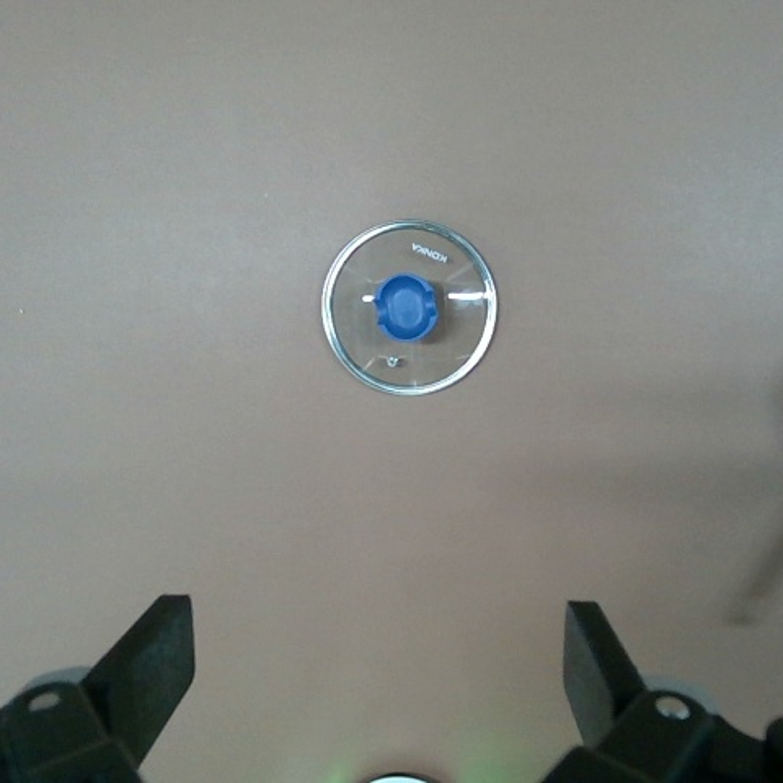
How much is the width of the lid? about 6.9 inches
